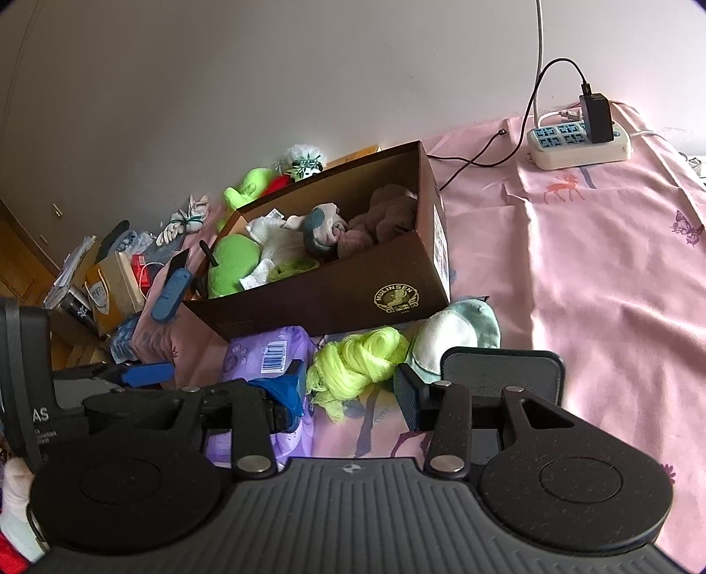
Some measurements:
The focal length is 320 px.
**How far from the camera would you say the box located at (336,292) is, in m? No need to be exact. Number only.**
0.31

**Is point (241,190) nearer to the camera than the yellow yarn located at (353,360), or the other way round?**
yellow yarn located at (353,360)

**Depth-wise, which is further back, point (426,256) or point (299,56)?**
point (299,56)

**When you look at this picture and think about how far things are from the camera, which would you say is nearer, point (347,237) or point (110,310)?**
point (347,237)

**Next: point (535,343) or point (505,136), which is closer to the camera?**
point (535,343)

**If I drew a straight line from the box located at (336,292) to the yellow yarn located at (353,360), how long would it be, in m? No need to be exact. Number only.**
0.07

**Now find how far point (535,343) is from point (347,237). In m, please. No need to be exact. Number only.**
0.22

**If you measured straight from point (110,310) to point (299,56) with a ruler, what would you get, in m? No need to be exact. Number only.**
0.83

